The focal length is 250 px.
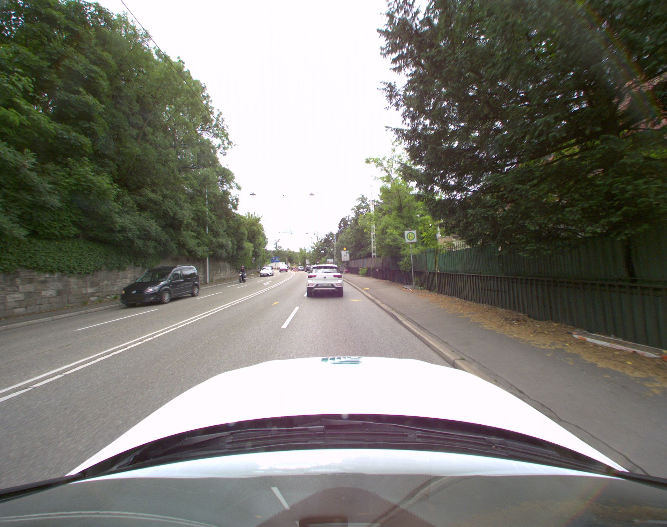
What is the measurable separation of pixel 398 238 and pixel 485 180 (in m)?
11.7

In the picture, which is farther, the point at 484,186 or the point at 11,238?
the point at 11,238

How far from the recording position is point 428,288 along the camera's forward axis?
11596 mm

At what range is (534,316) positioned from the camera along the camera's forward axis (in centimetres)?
564

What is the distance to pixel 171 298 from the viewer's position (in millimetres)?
12241

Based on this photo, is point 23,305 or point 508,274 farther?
point 23,305

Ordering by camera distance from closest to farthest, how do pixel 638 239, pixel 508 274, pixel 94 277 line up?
pixel 638 239 → pixel 508 274 → pixel 94 277

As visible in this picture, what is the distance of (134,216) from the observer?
14049 mm

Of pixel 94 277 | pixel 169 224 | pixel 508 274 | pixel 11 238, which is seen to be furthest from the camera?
pixel 169 224

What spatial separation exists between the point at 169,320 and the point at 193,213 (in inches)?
583

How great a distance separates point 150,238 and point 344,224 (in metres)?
60.7

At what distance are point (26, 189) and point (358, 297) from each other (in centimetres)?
1313

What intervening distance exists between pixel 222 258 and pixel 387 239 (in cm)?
1920

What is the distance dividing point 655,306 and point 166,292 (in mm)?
15291

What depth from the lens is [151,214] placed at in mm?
15323

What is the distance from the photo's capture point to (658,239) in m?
3.46

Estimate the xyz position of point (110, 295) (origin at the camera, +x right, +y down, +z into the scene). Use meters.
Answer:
(-11.95, 1.75, 13.12)

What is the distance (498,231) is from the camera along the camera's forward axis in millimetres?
4786

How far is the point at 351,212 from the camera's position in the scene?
113ft

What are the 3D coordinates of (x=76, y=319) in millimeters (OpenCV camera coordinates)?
(-9389, 2024, 8940)

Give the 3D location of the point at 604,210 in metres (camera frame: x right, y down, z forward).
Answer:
(3.80, -0.73, 3.56)

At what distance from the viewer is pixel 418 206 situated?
10017mm

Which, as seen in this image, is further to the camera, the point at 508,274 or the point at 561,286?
the point at 508,274
